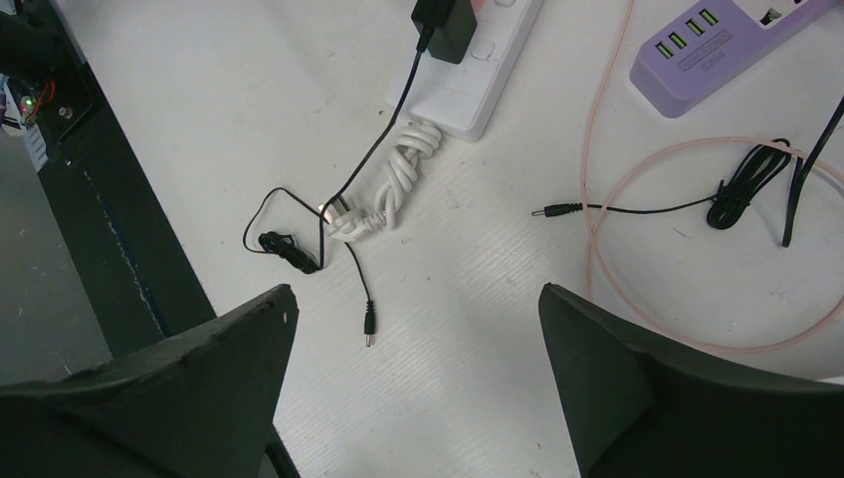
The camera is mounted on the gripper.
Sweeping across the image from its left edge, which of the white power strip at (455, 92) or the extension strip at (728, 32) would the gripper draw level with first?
the white power strip

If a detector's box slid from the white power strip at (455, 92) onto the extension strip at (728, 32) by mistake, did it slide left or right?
right

